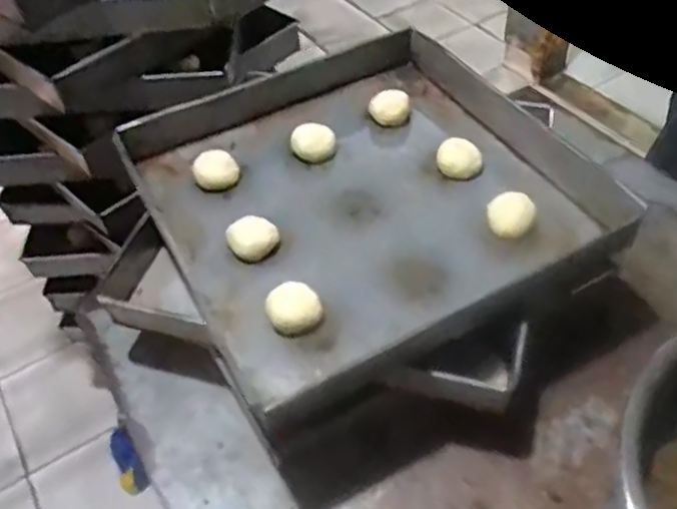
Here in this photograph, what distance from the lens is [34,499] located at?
4.975 feet

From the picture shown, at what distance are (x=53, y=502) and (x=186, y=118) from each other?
1092 millimetres

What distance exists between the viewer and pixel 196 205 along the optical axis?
0.809 meters

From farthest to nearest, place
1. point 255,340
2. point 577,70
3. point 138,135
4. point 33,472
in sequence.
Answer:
point 577,70
point 33,472
point 138,135
point 255,340

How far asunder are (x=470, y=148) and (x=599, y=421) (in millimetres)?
352

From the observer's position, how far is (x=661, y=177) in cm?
95.3

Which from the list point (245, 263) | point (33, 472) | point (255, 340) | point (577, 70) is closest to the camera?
point (255, 340)

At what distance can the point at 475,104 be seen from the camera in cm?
88.2

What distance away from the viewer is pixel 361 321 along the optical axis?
0.692 m

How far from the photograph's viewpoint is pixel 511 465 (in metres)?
0.691

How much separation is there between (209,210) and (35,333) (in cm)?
122.3

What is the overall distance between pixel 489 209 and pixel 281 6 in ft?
6.582

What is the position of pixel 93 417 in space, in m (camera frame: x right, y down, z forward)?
(-0.608, 0.404, 1.612)

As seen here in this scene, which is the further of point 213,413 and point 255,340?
point 213,413

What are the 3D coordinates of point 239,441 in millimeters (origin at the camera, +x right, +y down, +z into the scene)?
(-110, 207, 721)

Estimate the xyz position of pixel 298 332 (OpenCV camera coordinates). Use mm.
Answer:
(-40, 79, 662)

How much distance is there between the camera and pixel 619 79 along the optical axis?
2448 mm

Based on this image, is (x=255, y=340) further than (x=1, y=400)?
No

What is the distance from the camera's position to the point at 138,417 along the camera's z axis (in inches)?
29.33

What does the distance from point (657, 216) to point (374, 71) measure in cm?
45.1

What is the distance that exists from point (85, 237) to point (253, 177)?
59.3 centimetres

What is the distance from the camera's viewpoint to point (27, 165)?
110.8 cm

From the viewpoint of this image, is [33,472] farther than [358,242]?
Yes
